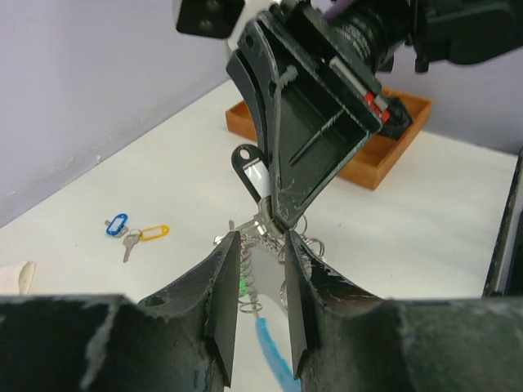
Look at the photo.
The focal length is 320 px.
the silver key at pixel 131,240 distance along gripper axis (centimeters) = 19
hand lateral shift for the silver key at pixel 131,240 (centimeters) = 21 left
